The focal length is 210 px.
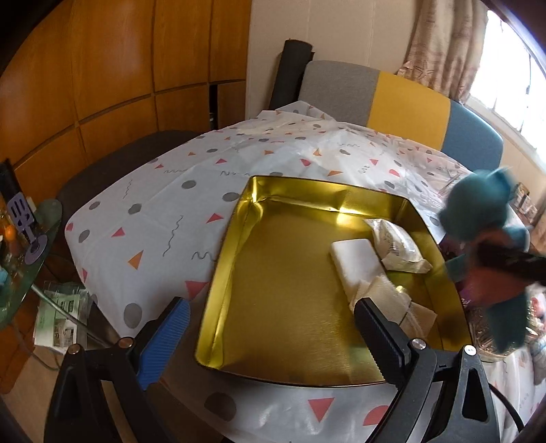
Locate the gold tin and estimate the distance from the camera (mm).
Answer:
(225, 259), 220 mm

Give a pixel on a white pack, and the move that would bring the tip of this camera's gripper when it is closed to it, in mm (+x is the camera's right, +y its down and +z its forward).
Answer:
(355, 259), offset (104, -8, 111)

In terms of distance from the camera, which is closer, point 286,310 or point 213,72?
point 286,310

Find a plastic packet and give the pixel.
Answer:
(396, 242)

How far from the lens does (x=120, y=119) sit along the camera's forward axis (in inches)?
23.20

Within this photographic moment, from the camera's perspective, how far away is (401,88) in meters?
0.633

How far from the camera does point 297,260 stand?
26.4 cm

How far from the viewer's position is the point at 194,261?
0.830ft

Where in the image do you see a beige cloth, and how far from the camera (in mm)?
[386,293], 169 mm

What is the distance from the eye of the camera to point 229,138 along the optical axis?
585 mm

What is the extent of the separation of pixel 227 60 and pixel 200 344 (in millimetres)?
1417

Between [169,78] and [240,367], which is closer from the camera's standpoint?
[240,367]

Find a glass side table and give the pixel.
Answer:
[50, 218]

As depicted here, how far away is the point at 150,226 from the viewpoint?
11.61 inches

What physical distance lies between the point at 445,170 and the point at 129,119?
1315mm

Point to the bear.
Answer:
[478,204]

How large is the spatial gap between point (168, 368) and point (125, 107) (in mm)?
937

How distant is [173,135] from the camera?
65.8 centimetres

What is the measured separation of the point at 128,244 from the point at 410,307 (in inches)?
15.00

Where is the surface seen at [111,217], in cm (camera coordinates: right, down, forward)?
(-29.8, -3.7, 30.7)

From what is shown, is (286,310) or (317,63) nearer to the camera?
(286,310)

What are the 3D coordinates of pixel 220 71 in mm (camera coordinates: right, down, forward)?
(-301, -995, 927)

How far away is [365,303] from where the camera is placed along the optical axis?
0.099 meters
